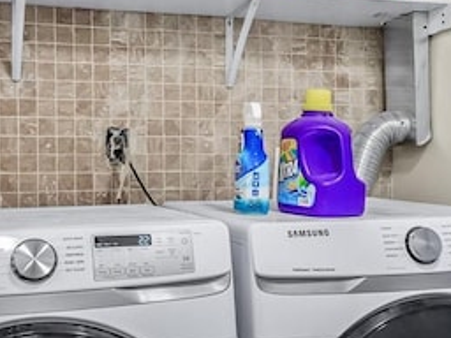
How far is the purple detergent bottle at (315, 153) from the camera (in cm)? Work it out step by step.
Edges: (321, 88), (321, 217)
Actual size ~ 28.5 cm
Size in pixels = 217 - 88 = 129 px
Focal length ~ 610 px
Distance = focal length * actual size / size in pixels = 610 * 28.5 / 129 = 134.8 cm
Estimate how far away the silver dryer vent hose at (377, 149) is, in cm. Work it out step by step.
Edges: (407, 114), (357, 177)
Actual size ~ 25.6 cm
Size in pixels = sqrt((407 - 357)**2 + (177 - 114)**2) = 80 px
Distance = focal length * actual size / size in pixels = 610 * 25.6 / 80 = 195.2 cm
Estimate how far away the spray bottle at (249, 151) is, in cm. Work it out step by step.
Edges: (252, 101), (251, 213)
Actual size ~ 26.0 cm
Size in pixels = sqrt((252 - 251)**2 + (213 - 101)**2) = 112 px
Distance = focal length * actual size / size in pixels = 610 * 26.0 / 112 = 141.6 cm
